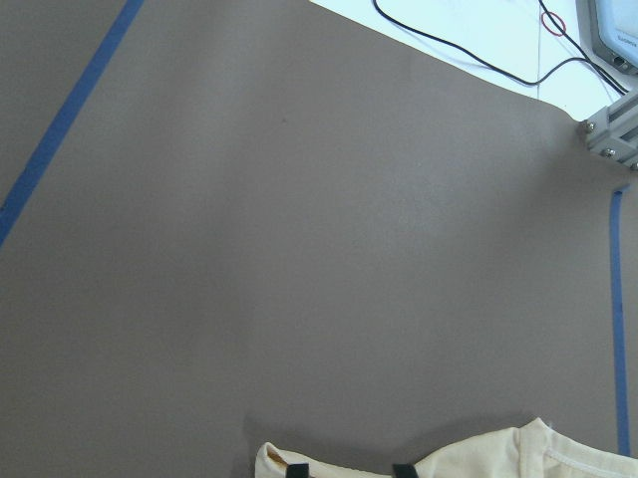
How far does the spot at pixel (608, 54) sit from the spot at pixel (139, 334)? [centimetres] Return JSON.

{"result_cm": 68.8}

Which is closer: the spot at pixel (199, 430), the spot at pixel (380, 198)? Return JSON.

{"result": "spot at pixel (199, 430)"}

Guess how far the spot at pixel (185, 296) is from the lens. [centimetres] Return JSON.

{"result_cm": 25.3}

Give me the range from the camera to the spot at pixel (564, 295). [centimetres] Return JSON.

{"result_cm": 33.6}

